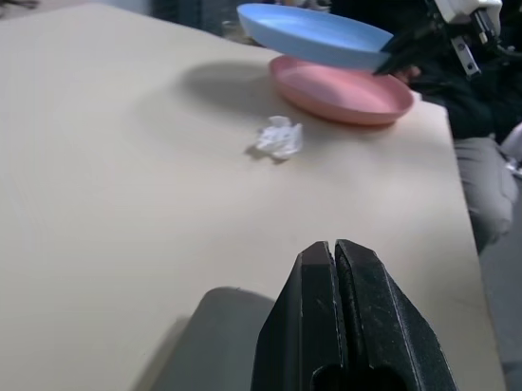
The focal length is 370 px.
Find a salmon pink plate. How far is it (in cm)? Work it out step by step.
Pixel: (342, 90)
Edge pixels: (274, 82), (410, 108)
Size in pixels = √((410 - 274)² + (108 - 82)²) = 138 px
Actual size ≈ 17.1 cm
Depth = focal length · actual size / size in pixels = 370 · 17.1 / 138 = 45.8 cm
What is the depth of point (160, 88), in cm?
40.8
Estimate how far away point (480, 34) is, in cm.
34.2
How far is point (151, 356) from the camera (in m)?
0.179
